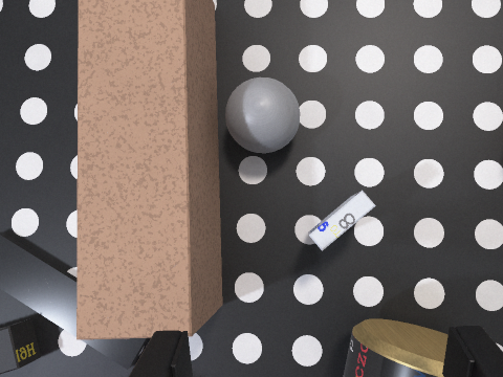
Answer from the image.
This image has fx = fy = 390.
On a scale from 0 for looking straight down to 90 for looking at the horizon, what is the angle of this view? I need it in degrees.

9

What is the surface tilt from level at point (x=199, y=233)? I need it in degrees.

90

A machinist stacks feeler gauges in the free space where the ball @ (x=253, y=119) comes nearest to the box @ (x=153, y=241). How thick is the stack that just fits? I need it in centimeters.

0.9

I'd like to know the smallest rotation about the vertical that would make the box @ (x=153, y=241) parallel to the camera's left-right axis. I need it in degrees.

88

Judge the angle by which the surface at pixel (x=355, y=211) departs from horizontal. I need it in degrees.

1

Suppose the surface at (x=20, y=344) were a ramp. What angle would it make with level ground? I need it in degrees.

90

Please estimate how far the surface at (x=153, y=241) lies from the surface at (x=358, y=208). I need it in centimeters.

9.7

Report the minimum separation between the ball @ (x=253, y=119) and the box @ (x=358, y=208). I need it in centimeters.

4.7

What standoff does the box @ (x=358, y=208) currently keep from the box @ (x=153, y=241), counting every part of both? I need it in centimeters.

5.4

